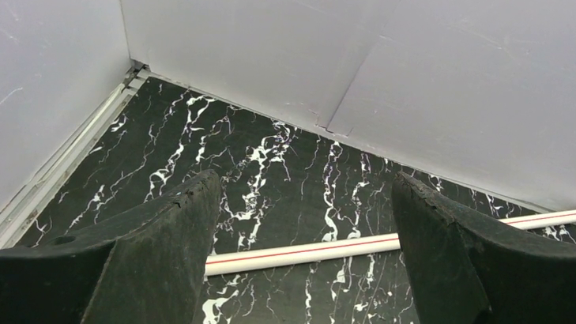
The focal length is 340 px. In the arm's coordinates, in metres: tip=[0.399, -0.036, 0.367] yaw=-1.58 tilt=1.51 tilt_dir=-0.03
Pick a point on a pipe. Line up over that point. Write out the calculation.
Pipe: pixel (247, 261)
Where the gripper would land: (228, 314)
Offset right in the picture ≈ 0.014 m
Offset up in the picture ≈ 0.062 m
Picture right, in the arm's axes = (cos(yaw), sin(yaw)) = (cos(-1.58), sin(-1.58)) = (-0.009, -1.000)
Picture up, in the arm's axes = (-sin(yaw), cos(yaw)) = (1.000, -0.009)
Move = offset right * picture right + offset up * picture up = 0.014 * (-0.009, -1.000) + 0.062 * (1.000, -0.009) = (0.062, -0.015) m
Goal = tip + move = (0.399, -0.036) + (0.062, -0.015) = (0.461, -0.051) m
Distance to move = sqrt(0.062^2 + (-0.015)^2) = 0.064 m
Already lined up (within 0.02 m)? 0.064 >= 0.02, so no
